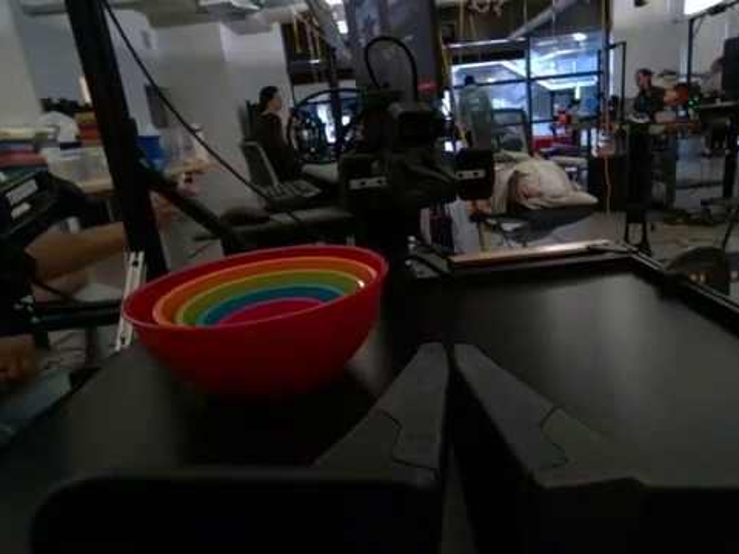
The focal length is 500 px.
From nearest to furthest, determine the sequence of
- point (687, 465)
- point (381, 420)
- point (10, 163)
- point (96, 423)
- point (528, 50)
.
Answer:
1. point (381, 420)
2. point (687, 465)
3. point (96, 423)
4. point (10, 163)
5. point (528, 50)

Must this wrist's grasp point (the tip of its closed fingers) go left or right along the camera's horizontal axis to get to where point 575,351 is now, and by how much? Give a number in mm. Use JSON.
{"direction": "right", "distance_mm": 198}

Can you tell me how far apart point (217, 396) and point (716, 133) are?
177.91 inches

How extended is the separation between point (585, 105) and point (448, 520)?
17.487 feet

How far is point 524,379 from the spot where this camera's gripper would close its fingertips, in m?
0.393

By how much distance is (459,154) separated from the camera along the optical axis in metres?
0.600

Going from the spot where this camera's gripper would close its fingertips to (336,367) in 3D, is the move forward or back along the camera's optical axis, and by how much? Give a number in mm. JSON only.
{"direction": "forward", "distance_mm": 372}

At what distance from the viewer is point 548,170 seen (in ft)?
8.774

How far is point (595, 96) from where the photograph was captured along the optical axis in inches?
189.98

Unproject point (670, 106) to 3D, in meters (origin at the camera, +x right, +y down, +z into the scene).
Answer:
(2.434, -1.375, 3.884)

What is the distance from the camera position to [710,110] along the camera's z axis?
357.6 cm

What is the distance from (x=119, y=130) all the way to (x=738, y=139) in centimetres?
430.7

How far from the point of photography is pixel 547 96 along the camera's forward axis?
192.33 inches

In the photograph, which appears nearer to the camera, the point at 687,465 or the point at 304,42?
the point at 687,465

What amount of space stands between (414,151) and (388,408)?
528 millimetres

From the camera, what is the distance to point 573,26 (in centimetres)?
487.6

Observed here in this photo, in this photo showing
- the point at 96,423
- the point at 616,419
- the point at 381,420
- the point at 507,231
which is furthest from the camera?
the point at 507,231

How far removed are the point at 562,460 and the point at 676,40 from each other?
608.8 cm

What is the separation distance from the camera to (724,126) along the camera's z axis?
3.631 metres

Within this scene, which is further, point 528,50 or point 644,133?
point 528,50

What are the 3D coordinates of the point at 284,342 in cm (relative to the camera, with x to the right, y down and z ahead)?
(-7.1, 5.5, 42.1)

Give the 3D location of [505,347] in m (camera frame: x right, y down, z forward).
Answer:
(0.149, 0.076, 0.537)

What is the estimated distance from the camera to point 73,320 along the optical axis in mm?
796

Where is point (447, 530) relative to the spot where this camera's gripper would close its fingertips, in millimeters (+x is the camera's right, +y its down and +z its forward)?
(33, 141, 202)

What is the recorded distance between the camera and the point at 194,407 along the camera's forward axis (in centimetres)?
50.1

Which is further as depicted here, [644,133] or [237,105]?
[237,105]

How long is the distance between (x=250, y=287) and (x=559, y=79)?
5.065 m
